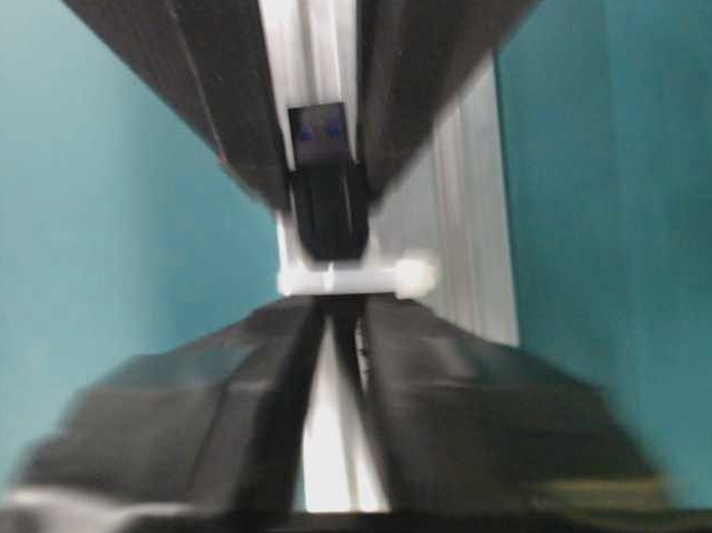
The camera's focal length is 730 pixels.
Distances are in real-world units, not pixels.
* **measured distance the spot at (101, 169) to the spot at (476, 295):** 11.0 cm
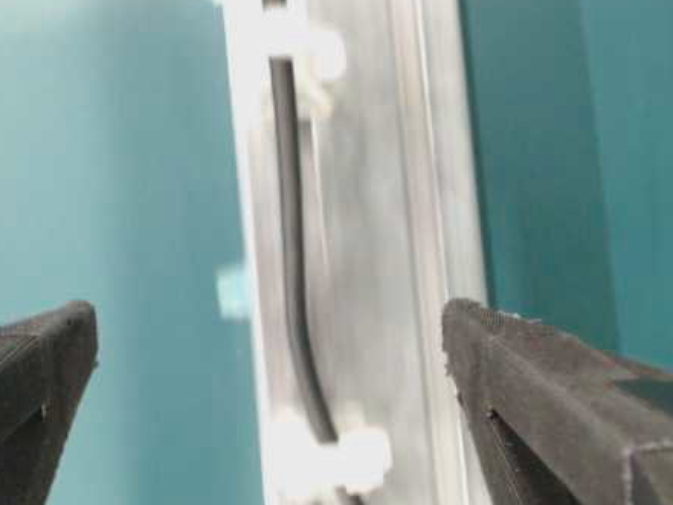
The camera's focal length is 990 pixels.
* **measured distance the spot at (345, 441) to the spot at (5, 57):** 14.3 cm
